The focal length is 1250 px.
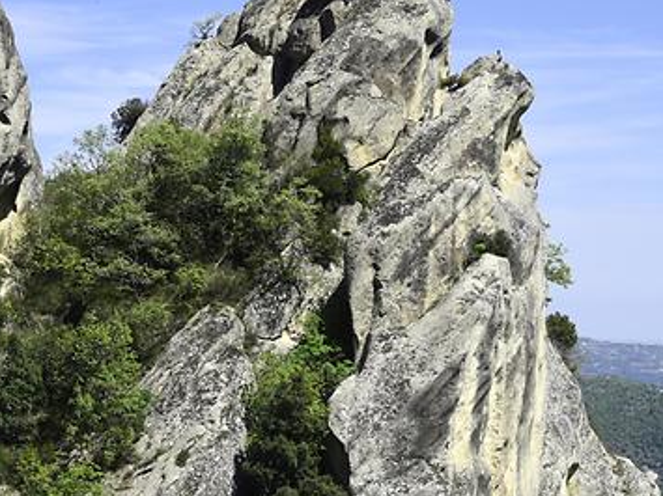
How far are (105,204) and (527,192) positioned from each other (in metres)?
15.7

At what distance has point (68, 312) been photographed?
4247 centimetres

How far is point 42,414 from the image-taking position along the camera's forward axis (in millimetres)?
37636

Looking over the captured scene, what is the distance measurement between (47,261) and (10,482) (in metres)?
9.07

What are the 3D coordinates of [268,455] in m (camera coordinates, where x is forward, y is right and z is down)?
(35.66, -1.83, 6.00)

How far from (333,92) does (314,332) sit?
10665 mm

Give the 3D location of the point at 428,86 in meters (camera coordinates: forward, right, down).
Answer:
(49.38, 3.75, -6.23)

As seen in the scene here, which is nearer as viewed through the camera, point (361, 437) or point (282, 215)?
point (361, 437)

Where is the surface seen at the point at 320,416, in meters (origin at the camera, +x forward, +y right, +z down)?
(35.90, -0.32, 4.89)

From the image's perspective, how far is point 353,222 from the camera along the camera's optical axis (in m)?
43.8

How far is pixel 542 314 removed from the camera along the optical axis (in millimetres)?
41677

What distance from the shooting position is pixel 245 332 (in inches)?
1592

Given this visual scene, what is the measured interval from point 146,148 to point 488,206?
1355cm

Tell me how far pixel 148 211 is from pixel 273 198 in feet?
15.3

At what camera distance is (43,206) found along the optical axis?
157ft

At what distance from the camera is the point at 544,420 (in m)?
42.8

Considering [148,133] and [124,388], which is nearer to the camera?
[124,388]

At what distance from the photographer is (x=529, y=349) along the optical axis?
132 feet

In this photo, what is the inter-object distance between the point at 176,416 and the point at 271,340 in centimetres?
428

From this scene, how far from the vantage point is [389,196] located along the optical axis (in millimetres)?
41828
